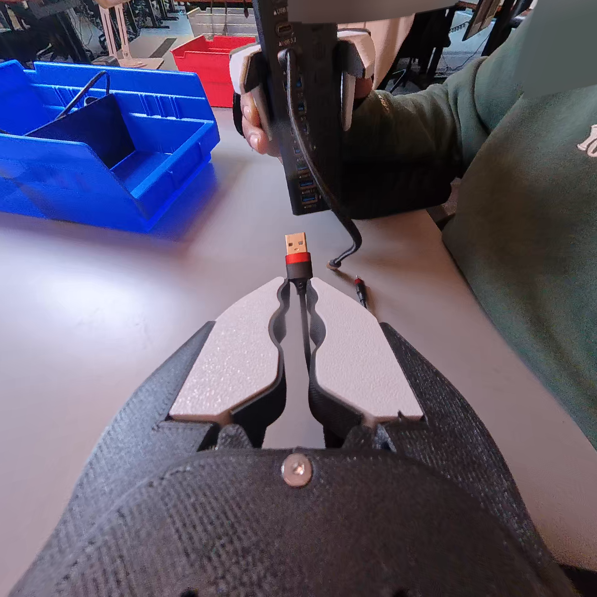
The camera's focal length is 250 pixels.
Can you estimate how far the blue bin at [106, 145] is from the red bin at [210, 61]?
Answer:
The distance is about 14.4 inches.
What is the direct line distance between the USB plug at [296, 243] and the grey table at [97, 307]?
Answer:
About 8.2 inches, straight-line.
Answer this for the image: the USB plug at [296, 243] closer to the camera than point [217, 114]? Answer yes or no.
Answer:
Yes.
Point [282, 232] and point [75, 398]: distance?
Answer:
I get 9.5 inches.
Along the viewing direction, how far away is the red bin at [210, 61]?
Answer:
I'd estimate 21.8 inches.
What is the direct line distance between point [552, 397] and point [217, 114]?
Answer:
The distance is about 26.4 inches.
